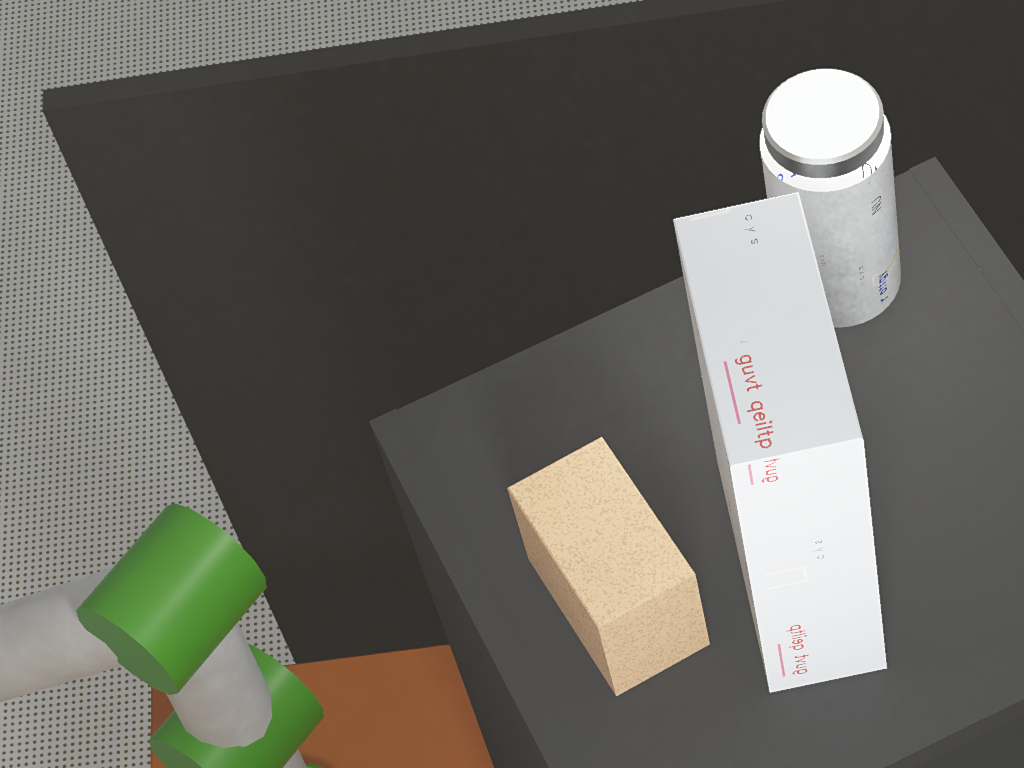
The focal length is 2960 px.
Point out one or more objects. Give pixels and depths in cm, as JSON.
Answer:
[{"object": "jar", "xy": [838, 185], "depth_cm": 141.5}]

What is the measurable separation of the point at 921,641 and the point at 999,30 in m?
0.892

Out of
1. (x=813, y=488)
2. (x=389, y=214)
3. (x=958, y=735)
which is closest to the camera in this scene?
(x=813, y=488)

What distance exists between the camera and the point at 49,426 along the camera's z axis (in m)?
3.339

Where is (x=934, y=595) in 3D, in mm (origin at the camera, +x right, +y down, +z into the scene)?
(204, 102, 1426)

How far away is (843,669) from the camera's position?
140.3cm

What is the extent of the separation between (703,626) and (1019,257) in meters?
1.103

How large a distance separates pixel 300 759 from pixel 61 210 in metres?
1.576

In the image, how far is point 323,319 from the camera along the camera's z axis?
8.055 feet

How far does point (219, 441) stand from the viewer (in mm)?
2599

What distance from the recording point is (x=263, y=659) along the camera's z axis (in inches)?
78.16

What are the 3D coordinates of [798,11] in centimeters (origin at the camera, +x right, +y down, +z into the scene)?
(21.0, -27.3, 216.8)

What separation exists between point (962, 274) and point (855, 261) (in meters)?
0.086

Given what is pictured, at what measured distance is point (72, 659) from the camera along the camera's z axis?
6.175 ft

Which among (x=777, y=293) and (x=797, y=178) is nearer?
(x=777, y=293)

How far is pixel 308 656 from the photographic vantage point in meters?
2.933

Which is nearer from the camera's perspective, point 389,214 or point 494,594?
point 494,594

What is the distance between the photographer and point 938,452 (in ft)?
4.822
